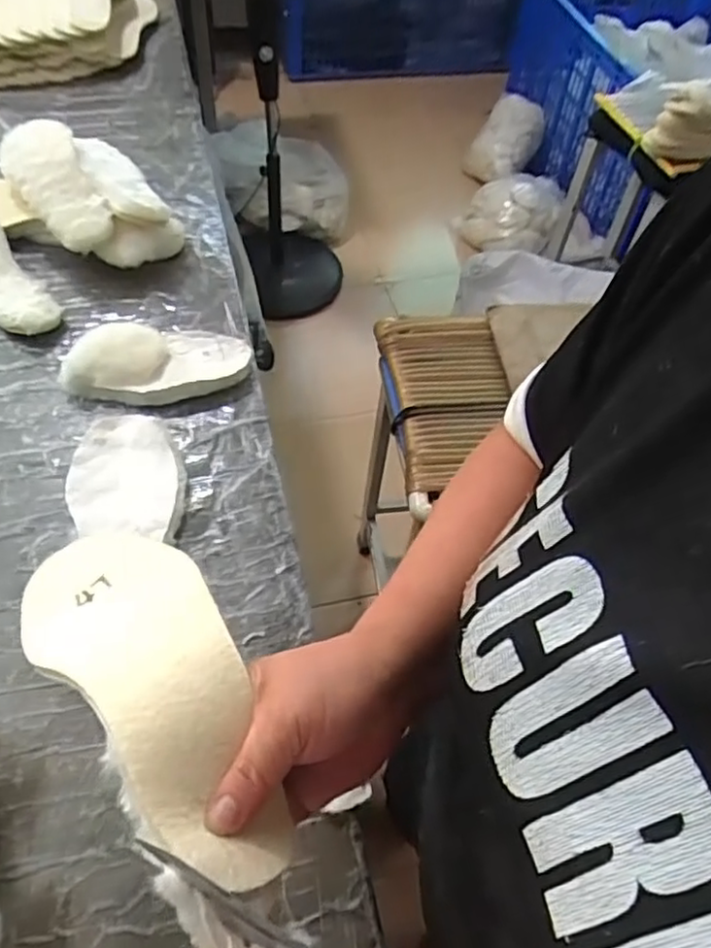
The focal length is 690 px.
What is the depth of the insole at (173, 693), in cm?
35.2
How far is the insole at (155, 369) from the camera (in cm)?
72.7
